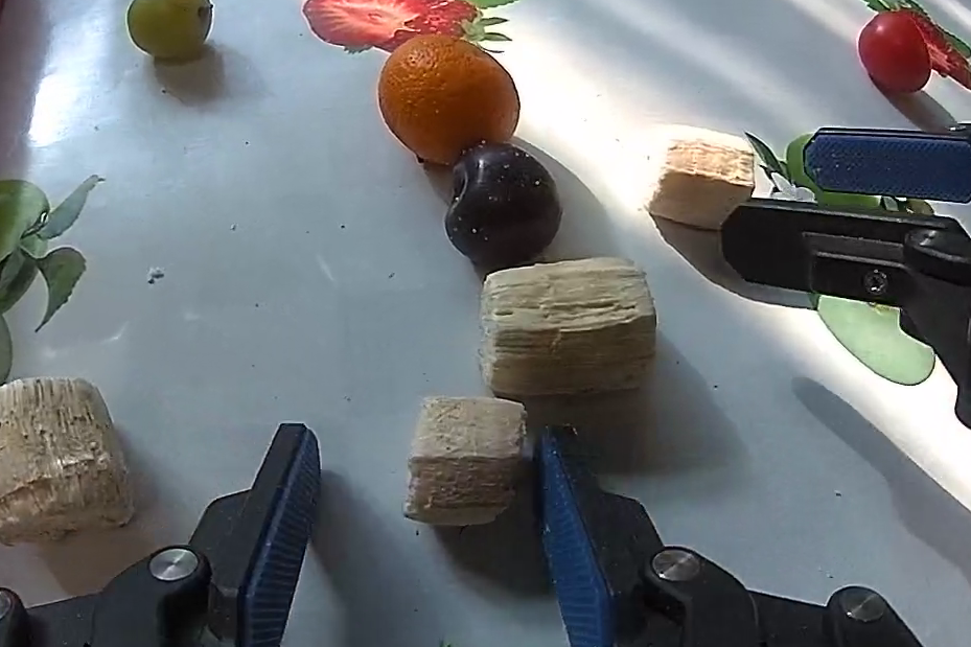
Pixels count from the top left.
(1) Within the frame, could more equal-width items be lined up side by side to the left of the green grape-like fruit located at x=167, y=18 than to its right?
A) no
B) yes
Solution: A
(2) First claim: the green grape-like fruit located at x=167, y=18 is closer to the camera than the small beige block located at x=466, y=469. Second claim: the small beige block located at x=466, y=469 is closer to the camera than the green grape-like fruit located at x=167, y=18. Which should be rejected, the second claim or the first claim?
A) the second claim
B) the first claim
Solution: B
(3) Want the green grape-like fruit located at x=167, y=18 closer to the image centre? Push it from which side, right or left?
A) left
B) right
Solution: A
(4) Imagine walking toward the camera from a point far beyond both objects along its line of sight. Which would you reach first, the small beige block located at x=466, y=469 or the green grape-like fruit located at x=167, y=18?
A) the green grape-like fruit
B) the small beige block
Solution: A
